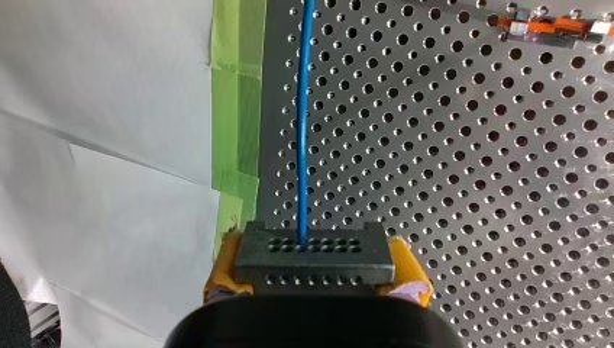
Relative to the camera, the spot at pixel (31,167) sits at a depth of 53.7cm.
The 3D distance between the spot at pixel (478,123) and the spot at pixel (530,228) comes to 9.3cm.
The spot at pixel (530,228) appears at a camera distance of 34.5cm.
